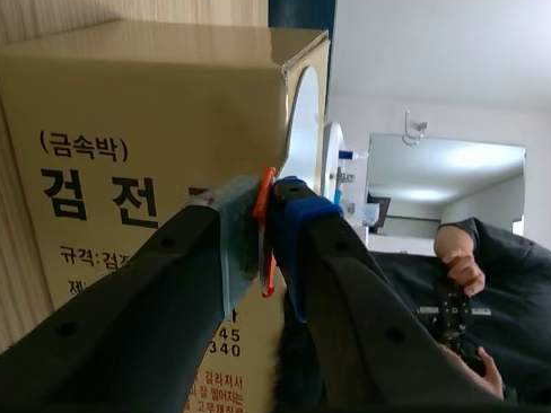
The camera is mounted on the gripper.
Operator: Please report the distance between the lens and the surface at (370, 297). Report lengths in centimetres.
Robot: 7.4 cm, roughly.
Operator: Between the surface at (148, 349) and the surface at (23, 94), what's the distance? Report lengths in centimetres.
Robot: About 11.9 cm.
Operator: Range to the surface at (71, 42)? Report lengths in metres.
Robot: Approximately 0.166 m.
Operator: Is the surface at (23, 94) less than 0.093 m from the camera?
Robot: no
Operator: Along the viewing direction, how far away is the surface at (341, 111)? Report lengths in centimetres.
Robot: Close to 272.8 cm.
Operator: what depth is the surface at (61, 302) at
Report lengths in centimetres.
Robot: Looks like 19.8 cm.
